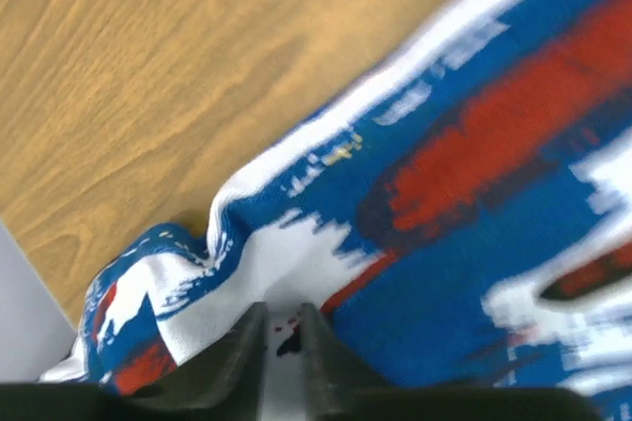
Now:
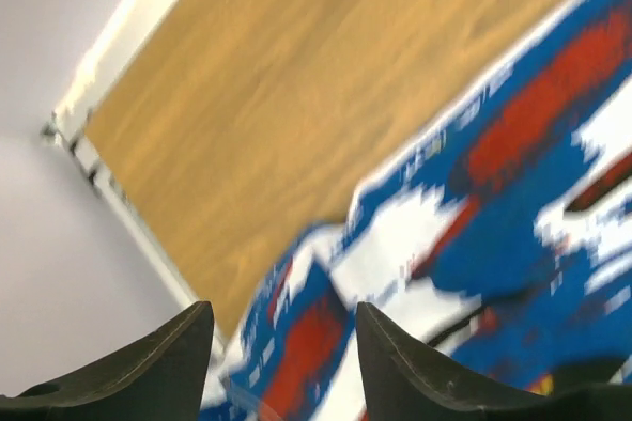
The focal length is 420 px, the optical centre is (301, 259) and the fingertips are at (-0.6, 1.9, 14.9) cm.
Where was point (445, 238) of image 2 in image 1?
[342, 298]
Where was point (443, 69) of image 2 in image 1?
out of view
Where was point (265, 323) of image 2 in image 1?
[91, 343]
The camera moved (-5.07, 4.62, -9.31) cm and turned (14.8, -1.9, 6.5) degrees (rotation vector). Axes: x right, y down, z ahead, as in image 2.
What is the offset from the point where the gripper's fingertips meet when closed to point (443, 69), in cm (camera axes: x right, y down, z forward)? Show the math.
Match in image 1: out of view, so can't triangulate
Depth by eye ~ 21.6 cm
Right of the camera ~ 7.4 cm
Down from the camera ~ -9.9 cm
Offset = (right, down, depth) - fingertips = (7.4, -9.9, 21.6) - (-0.6, 1.9, 14.9) = (8.0, -11.8, 6.7) cm
Between the fingers? no
